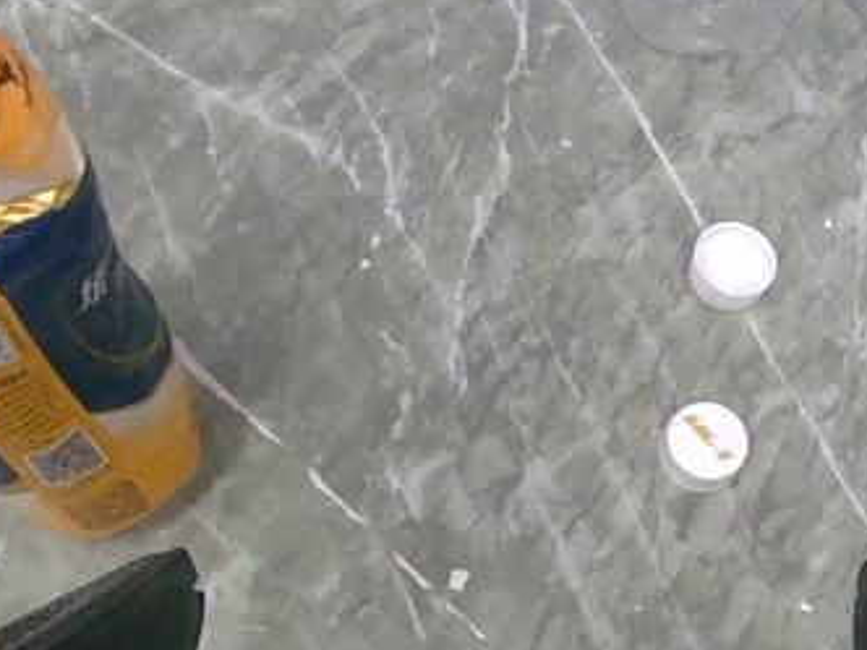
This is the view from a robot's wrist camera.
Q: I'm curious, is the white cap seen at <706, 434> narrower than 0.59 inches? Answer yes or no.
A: no
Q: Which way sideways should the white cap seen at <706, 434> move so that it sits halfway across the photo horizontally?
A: left
